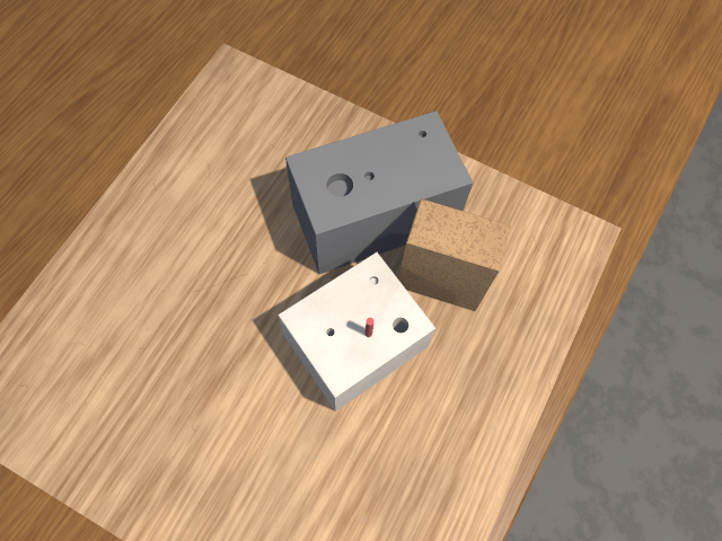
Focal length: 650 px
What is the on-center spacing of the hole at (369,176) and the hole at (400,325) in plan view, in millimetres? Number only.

109

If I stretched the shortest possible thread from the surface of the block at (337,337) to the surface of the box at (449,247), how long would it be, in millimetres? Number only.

10

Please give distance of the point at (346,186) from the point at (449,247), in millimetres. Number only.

94

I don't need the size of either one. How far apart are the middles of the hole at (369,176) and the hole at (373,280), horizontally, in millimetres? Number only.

73

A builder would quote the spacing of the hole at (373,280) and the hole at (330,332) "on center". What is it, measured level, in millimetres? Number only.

50

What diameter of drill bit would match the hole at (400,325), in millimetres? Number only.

11

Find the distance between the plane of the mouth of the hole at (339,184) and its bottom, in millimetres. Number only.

10

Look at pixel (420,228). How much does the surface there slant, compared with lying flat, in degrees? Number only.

0

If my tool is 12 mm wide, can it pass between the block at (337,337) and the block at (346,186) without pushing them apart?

yes

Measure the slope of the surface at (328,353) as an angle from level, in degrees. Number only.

0

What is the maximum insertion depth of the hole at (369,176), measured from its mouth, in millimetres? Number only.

6

